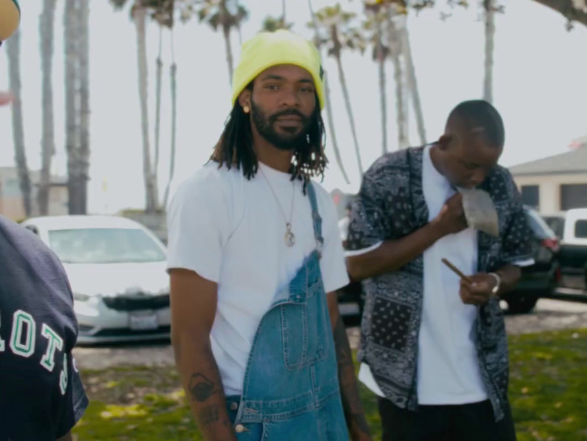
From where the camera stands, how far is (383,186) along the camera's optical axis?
3.44 m

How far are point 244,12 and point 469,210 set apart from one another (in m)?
36.2

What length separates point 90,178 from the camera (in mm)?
22394

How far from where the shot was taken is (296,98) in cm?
272

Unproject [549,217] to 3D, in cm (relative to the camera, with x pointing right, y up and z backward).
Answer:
(496, 5, -1749)

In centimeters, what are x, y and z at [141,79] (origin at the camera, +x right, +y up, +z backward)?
(-663, 616, -4040)

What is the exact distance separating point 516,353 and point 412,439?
233 inches

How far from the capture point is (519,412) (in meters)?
6.36

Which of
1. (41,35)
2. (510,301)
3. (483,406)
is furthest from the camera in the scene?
(41,35)

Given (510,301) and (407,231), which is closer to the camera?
(407,231)

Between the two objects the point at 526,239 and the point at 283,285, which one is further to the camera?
the point at 526,239

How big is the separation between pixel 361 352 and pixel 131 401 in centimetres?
398

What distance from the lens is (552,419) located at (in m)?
6.15

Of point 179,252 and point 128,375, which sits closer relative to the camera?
point 179,252

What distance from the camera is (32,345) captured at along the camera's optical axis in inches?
65.3

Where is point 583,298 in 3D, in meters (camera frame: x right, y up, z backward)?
(5.63, -1.51, -17.50)

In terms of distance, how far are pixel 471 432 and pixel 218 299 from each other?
4.23ft

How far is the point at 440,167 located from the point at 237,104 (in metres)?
1.01

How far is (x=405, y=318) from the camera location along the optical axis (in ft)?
10.9

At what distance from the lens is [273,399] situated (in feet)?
8.07

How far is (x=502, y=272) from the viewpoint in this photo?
346 centimetres

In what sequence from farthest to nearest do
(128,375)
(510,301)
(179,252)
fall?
(510,301) > (128,375) > (179,252)

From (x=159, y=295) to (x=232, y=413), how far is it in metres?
7.99
